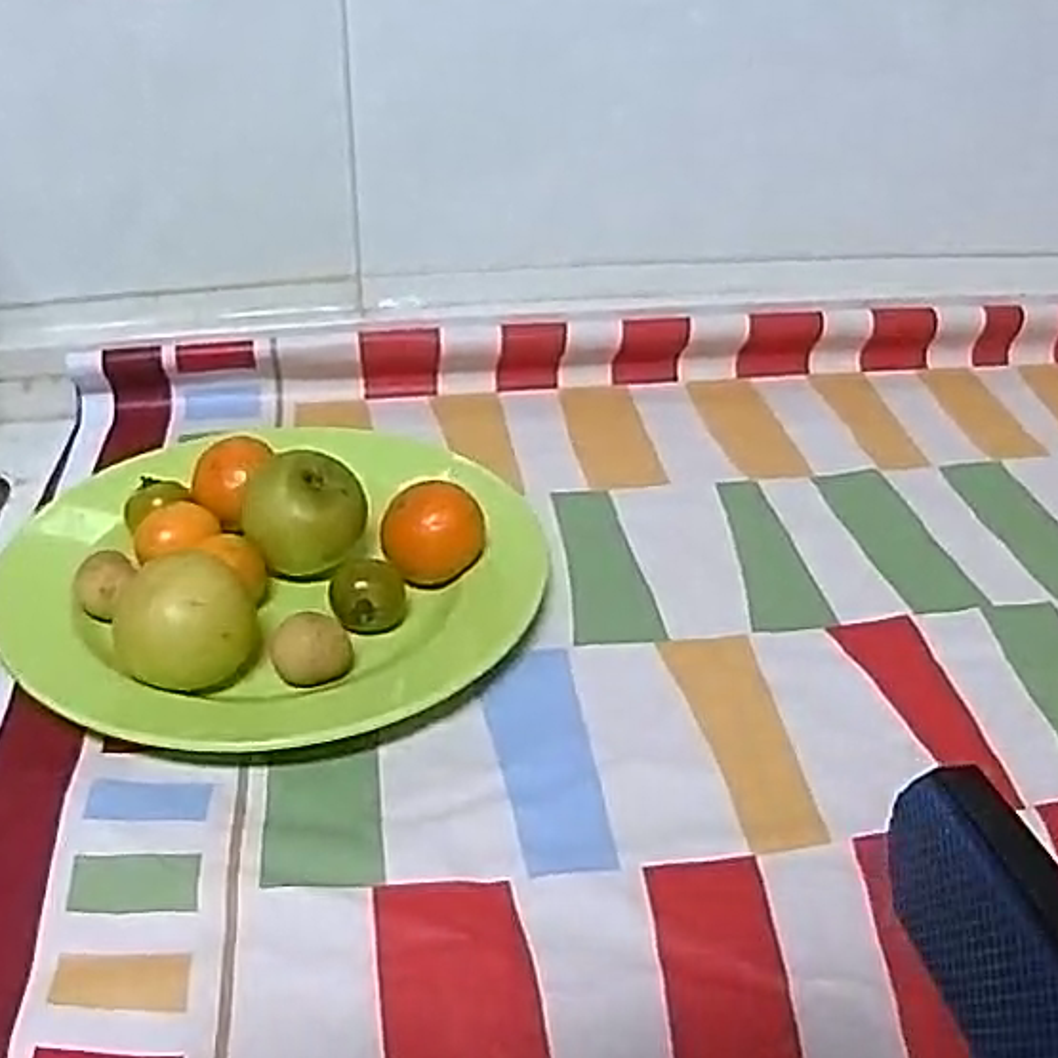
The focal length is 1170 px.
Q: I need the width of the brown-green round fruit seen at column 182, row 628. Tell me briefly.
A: Approximately 5.0 cm.
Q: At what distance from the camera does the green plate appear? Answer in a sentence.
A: That's 42.5 cm.
